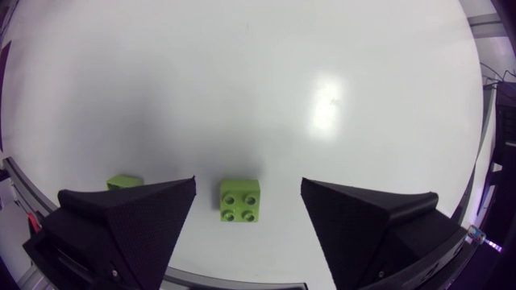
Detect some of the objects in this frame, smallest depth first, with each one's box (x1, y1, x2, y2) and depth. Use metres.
green toy block: [106, 175, 143, 190]; 0.132 m
green toy block: [219, 180, 260, 222]; 0.136 m

